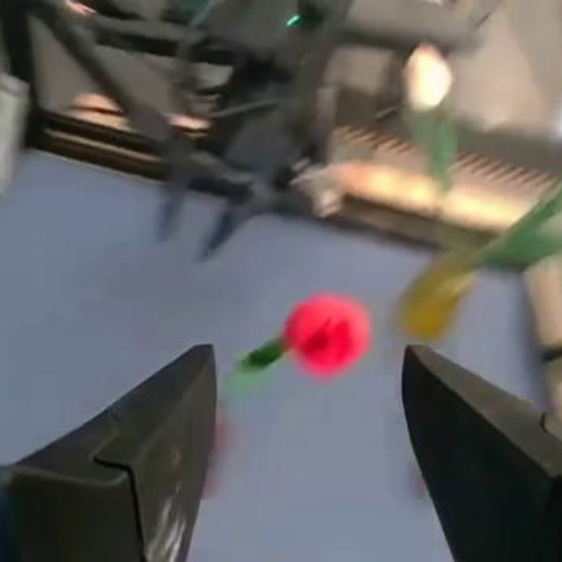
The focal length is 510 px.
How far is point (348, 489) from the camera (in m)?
0.481
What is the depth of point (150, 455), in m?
0.064
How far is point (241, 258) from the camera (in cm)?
66.1
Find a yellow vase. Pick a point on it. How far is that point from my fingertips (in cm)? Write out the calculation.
Where the fingertips would meet: pixel (314, 371), depth ≈ 10.9 cm
Yellow vase: pixel (433, 295), depth ≈ 57.1 cm
Forward = object depth − fingertip depth = 57.1 − 10.9 = 46.2 cm
Right of the fingertips ≈ 17.8 cm
Down from the fingertips ≈ -0.6 cm
Distance = √(forward² + right² + down²) = √(46.2² + 17.8² + (-0.6)²) = 49.5 cm
